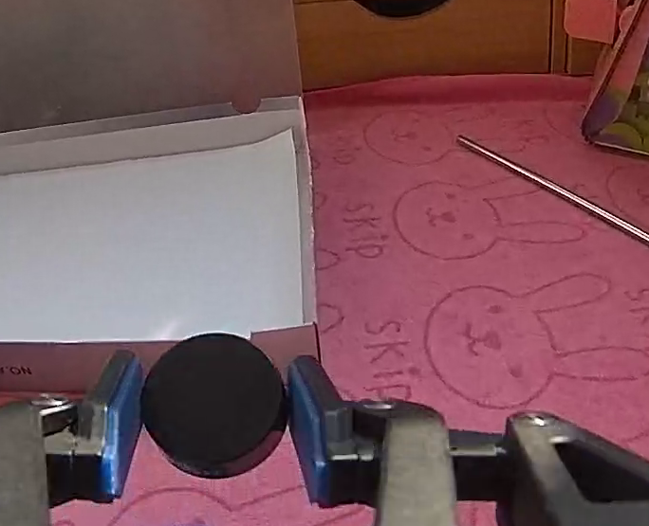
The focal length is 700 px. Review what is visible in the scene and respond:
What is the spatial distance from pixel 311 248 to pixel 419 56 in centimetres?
25.8

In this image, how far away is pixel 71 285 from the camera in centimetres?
37.2

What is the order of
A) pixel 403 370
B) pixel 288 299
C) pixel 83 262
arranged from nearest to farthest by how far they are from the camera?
pixel 403 370 < pixel 288 299 < pixel 83 262

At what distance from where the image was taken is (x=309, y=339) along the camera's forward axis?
0.298 metres

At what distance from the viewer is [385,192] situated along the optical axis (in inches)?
17.04

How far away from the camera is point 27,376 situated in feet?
0.995

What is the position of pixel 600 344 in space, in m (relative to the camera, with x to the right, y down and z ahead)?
(0.131, 0.040, 0.316)

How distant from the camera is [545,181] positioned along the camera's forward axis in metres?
0.421

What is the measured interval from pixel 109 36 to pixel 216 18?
8.2 centimetres

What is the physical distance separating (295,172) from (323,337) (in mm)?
144

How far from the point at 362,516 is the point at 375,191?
22.6 centimetres

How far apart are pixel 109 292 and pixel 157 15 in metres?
0.225

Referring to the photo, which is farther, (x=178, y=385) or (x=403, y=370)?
(x=403, y=370)

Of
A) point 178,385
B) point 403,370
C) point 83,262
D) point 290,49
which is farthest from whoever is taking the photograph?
point 290,49

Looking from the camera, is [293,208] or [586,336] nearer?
[586,336]

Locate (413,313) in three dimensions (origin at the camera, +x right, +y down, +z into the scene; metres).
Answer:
(0.044, 0.025, 0.344)

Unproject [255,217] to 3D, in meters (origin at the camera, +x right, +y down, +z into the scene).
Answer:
(-0.040, -0.027, 0.412)

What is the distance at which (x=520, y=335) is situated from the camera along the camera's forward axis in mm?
325

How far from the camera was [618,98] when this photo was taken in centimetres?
42.8

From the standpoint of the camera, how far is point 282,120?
18.55 inches

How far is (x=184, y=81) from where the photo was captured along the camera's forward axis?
1.616 ft

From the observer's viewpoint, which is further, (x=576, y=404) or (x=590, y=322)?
(x=590, y=322)

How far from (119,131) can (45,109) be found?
8.0 cm
